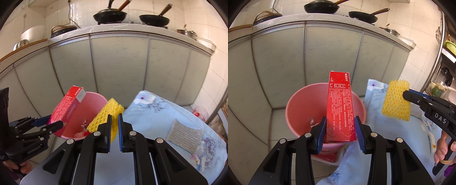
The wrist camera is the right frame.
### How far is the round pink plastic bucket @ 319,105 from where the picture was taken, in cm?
35.7

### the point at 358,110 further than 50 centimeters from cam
No.

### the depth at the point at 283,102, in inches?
25.9

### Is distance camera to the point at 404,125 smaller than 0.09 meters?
No.

